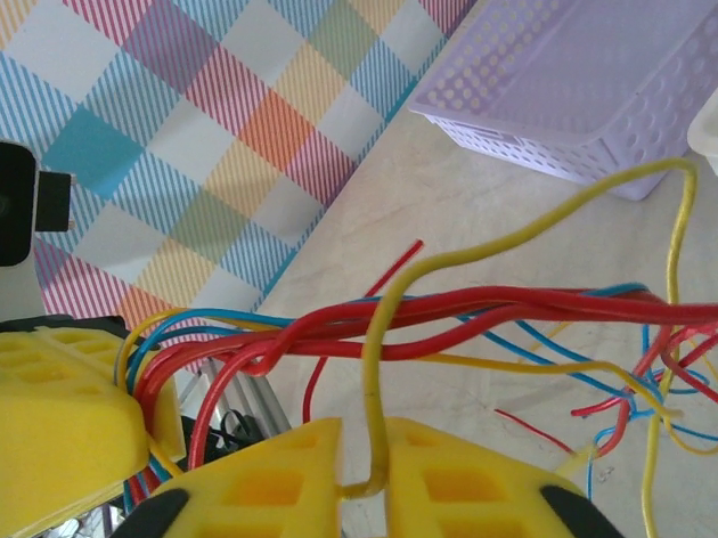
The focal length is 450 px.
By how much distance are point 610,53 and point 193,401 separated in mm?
686

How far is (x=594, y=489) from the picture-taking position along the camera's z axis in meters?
0.25

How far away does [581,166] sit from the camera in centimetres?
32.4

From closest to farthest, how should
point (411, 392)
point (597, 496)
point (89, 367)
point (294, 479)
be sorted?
1. point (294, 479)
2. point (89, 367)
3. point (597, 496)
4. point (411, 392)

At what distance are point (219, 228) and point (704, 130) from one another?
59.3 cm

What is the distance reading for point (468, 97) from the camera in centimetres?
49.2

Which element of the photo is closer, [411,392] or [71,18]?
[411,392]

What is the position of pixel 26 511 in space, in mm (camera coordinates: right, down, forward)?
(-70, 51, 93)

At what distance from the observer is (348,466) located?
1.279 feet

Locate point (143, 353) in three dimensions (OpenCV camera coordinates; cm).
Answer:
(-5.2, 2.1, 10.7)

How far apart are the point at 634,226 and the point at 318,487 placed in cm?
32.4

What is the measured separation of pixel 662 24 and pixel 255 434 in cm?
56.2

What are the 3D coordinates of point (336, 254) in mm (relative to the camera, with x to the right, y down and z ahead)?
(-29, -19, 596)

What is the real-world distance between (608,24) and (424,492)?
0.52 metres

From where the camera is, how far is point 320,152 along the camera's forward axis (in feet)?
2.33

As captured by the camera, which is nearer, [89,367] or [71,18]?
[89,367]

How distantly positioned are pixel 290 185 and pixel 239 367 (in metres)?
0.64

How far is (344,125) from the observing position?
71.6 cm

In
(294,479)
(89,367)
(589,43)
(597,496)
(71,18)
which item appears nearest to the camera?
(294,479)

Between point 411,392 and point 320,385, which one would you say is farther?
point 320,385

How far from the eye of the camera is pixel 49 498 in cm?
9.4

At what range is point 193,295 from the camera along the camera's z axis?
0.69 meters

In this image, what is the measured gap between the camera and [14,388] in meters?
0.10
